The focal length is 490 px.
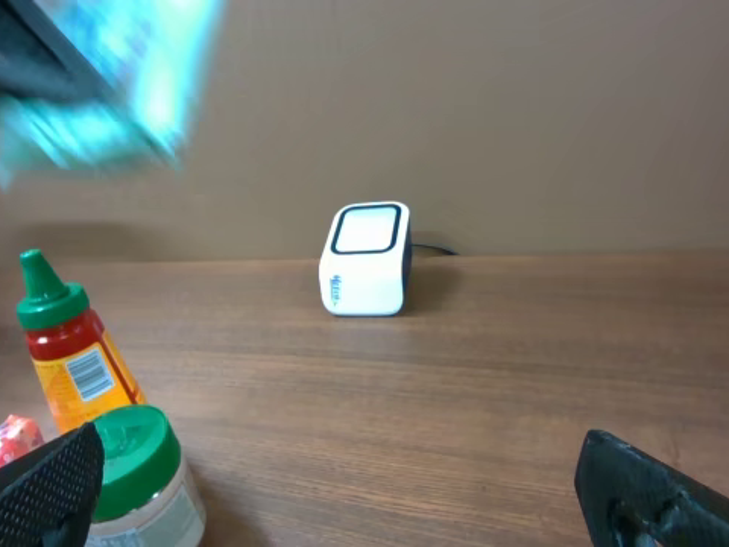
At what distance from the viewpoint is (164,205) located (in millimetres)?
729

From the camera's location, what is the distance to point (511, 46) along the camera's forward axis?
0.517 meters

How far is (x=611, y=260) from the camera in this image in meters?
0.565

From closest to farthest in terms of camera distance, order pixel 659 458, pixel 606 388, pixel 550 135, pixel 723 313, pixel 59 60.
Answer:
pixel 59 60
pixel 659 458
pixel 606 388
pixel 723 313
pixel 550 135

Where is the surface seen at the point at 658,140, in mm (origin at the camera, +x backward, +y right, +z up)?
(-523, 304, 138)

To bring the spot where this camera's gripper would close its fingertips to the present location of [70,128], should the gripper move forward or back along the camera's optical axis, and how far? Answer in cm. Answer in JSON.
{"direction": "forward", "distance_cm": 7.3}

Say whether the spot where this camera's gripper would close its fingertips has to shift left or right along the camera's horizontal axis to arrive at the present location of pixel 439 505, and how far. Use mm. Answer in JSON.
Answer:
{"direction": "right", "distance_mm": 50}

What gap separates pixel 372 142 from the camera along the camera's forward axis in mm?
602

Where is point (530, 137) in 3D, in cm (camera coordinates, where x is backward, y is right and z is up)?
(-55.4, 18.3, 15.1)

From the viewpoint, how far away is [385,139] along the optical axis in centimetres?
59.6

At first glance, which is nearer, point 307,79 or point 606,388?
point 606,388

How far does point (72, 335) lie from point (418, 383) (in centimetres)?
25.9

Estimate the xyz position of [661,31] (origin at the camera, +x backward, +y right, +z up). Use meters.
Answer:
(-0.479, 0.282, 0.231)

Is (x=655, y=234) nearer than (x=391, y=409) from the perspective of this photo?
No

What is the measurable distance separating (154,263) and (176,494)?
0.574m

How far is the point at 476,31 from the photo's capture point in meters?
0.518

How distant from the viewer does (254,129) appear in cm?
63.5

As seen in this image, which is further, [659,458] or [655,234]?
[655,234]

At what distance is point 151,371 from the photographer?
1.593 feet

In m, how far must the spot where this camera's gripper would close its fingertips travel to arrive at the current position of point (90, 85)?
0.162

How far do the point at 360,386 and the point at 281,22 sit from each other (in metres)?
0.424

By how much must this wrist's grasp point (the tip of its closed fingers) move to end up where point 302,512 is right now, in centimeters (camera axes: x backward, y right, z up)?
(-21.4, -3.4, -11.7)

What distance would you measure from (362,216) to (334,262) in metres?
0.076

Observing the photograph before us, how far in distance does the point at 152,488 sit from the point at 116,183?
607 mm

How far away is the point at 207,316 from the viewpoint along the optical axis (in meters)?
0.578

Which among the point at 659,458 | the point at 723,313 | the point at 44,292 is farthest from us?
the point at 723,313

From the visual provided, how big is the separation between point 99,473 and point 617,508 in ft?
0.308
